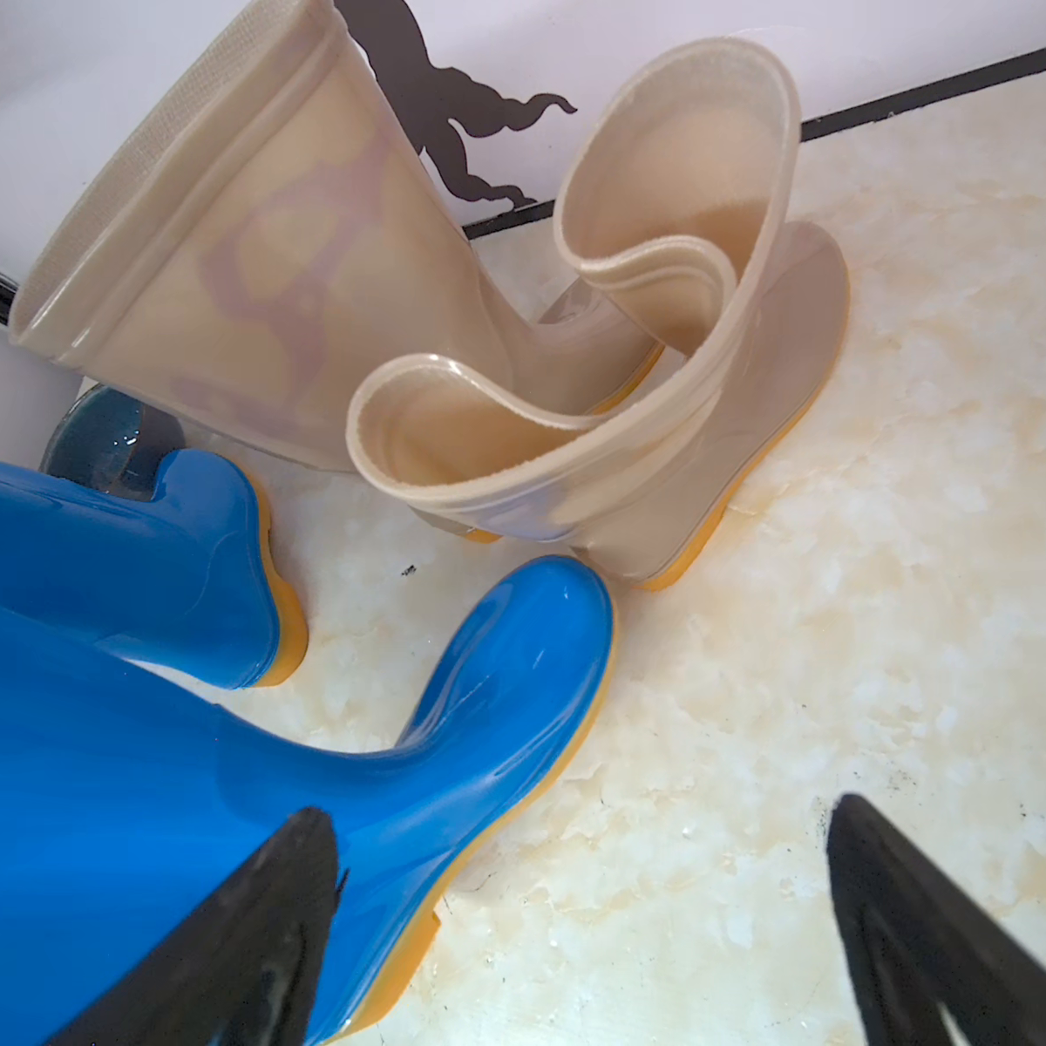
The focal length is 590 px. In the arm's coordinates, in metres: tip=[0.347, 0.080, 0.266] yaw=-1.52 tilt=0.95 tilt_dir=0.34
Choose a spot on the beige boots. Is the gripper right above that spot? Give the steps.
Beige boots: pixel (272, 271)
Going straight down, the gripper lands at: (760, 807)
Error right in the image ≈ -0.151 m
Error up in the image ≈ 0.188 m
Image right, in the arm's axes = (cos(yaw), sin(yaw)) = (cos(-1.52), sin(-1.52)) = (0.051, -0.999)
Image up, in the arm's axes = (-sin(yaw), cos(yaw)) = (0.999, 0.051)
Move = error right × image right + error up × image up = -0.151 × (0.051, -0.999) + 0.188 × (0.999, 0.051) = (0.180, 0.160) m
Target = tip + move = (0.347, 0.080) + (0.180, 0.160) = (0.527, 0.240) m
Length of the move = √(0.180² + 0.160²) = 0.241 m
Lined up (within 0.02 m)? 0.241 ≥ 0.02, so no
